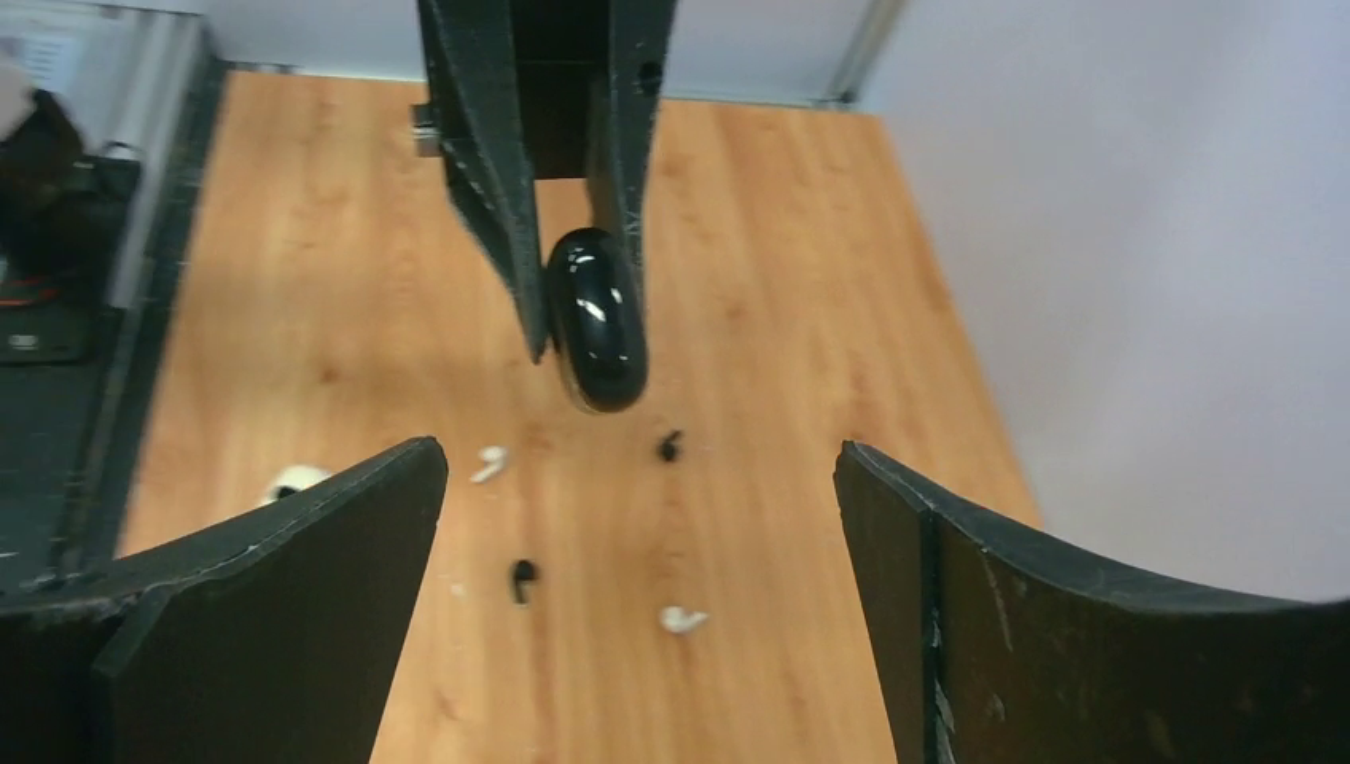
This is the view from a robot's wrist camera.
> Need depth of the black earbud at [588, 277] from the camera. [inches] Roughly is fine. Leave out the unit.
7
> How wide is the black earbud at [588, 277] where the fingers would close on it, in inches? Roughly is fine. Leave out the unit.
1
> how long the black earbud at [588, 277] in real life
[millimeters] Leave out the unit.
51
